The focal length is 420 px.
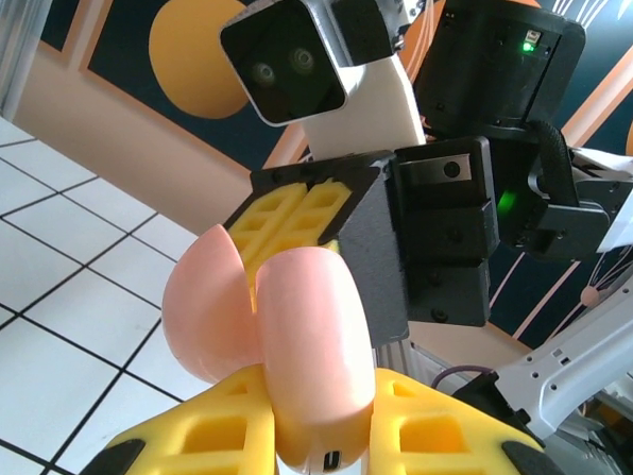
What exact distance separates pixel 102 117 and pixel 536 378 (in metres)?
0.696

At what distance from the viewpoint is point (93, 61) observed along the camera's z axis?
63.9 centimetres

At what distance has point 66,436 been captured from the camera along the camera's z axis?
303mm

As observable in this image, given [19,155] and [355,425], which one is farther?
[19,155]

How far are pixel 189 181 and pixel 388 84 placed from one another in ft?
1.929

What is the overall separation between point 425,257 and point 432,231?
11mm

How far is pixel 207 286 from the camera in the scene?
3.45 inches

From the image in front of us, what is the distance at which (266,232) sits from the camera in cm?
13.3

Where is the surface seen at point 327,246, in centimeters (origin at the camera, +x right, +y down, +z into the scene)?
(0.3, 0.2, 11.3)

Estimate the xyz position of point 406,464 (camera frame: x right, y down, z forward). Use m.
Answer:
(0.012, 0.032, 0.058)

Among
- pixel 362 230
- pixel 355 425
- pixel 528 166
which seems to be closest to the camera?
pixel 355 425

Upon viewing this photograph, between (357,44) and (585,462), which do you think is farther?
(585,462)

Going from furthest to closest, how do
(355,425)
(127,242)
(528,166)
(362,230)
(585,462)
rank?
(585,462) > (127,242) > (528,166) > (362,230) > (355,425)

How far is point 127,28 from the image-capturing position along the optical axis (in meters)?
0.620

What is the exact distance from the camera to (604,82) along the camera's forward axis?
0.601 m

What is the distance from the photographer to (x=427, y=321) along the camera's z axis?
16.4 centimetres

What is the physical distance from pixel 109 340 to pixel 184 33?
457mm

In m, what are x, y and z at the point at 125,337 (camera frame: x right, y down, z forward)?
(-0.186, 0.097, 0.407)

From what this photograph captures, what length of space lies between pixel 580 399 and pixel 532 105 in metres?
0.316

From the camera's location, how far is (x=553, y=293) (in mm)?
715

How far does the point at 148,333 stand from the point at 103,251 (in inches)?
5.13

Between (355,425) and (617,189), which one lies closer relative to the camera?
(355,425)

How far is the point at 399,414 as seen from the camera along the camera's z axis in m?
0.070
